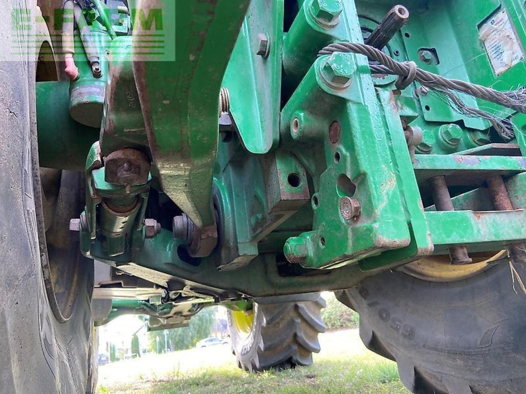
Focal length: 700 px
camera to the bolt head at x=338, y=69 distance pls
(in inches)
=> 40.5 in.
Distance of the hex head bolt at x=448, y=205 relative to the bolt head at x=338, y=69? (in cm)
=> 30.4 cm.
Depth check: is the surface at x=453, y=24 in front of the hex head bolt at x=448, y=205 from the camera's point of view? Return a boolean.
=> False
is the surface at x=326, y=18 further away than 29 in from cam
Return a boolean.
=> True
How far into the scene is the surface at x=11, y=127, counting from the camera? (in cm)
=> 87.3 cm.
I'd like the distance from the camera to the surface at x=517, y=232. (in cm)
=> 111.7 cm.
